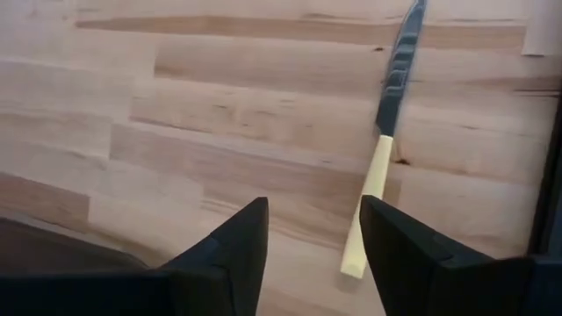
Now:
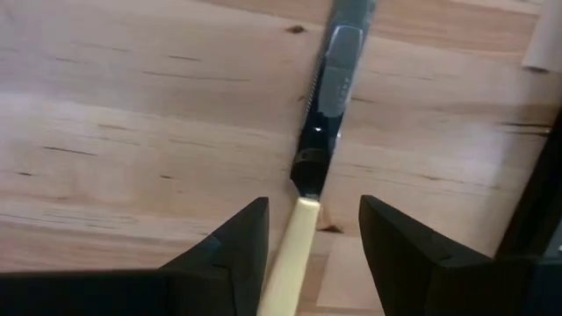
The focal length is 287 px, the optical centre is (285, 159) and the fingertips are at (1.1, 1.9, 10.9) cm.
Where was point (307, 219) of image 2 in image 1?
[384, 152]
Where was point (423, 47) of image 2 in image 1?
[451, 50]
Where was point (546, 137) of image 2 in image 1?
[557, 97]
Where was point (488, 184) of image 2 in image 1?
[515, 132]
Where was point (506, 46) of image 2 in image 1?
[507, 44]
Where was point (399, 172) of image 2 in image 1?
[447, 123]
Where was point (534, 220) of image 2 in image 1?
out of view
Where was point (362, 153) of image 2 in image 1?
[421, 112]
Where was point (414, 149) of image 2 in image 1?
[456, 109]
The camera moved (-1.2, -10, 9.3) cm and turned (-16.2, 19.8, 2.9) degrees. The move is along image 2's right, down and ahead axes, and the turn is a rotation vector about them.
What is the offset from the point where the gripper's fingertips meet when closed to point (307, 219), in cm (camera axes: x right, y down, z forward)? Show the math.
In image 1: (384, 152)
Lens distortion: small
With the camera's turn undone = (384, 152) rotated by (16.2, -19.8, -2.9) degrees = (280, 67)
Shift in y = 67 - 219 = -152 px
Pixels from centre = 67 - 159 = -92 px
Depth = (focal length * move down - pixels from centre * move ahead) / shift = (287 * (-10) - (-92) * 9.3) / (-152) = (-2870 - (-855.6)) / (-152) = -2014.4 / (-152) = 13.3 cm
Right of the camera = (x - centre x) * depth / focal length = (307 - 285) * 13.3 / 287 = 1.0 cm
Down from the camera = (y - centre y) * depth / focal length = (219 - 159) * 13.3 / 287 = 2.8 cm
From the fingertips = (right, down, depth) - fingertips = (1.0, 2.8, 13.3) - (1.1, 1.9, 10.9) = (-0.1, 0.9, 2.4) cm
Would closing now pinch that exact spot? no
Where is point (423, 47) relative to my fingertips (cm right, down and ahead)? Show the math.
In image 1: (451, 50)
Lens distortion: small
With the camera's turn undone = (451, 50) rotated by (16.2, -19.8, -2.9) degrees = (344, -41)
Shift in y = -41 - 47 = -88 px
Pixels from centre = -41 - 159 = -200 px
Depth = (focal length * move down - pixels from centre * move ahead) / shift = (287 * (-10) - (-200) * 9.3) / (-88) = (-2870 - (-1860)) / (-88) = -1010 / (-88) = 11.5 cm
Right of the camera = (x - centre x) * depth / focal length = (423 - 285) * 11.5 / 287 = 5.5 cm
Down from the camera = (y - centre y) * depth / focal length = (47 - 159) * 11.5 / 287 = -4.5 cm
From the fingertips = (right, down, depth) - fingertips = (5.5, -4.5, 11.5) - (1.1, 1.9, 10.9) = (4.4, -6.4, 0.6) cm
Would closing now pinch that exact spot? no
